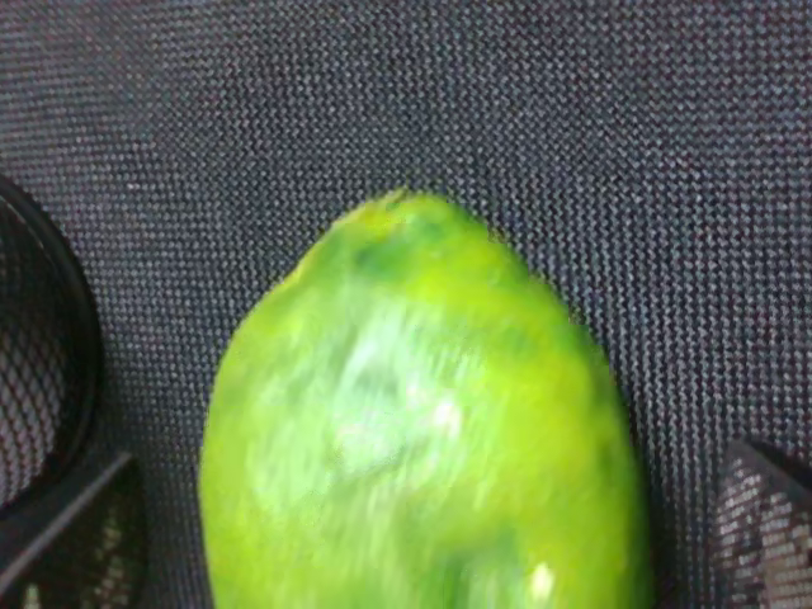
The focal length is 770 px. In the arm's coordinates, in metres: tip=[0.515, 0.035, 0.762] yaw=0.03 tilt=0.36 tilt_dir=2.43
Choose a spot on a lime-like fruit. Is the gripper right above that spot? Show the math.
Lime-like fruit: pixel (419, 420)
Where the gripper would land: (424, 498)
Offset right in the image ≈ 0.005 m
Offset up in the image ≈ 0.021 m
Image right, in the arm's axes = (cos(yaw), sin(yaw)) = (cos(0.03), sin(0.03)) = (1.000, 0.030)
Image up, in the arm's axes = (-sin(yaw), cos(yaw)) = (-0.030, 1.000)
Move = offset right × image right + offset up × image up = 0.005 × (1.000, 0.030) + 0.021 × (-0.030, 1.000) = (0.004, 0.021) m
New position = tip + move = (0.515, 0.035) + (0.004, 0.021) = (0.519, 0.056) m
Distance to move = √(0.004² + 0.021²) = 0.021 m
Lined up (within 0.02 m)? 0.021 ≥ 0.02, so no
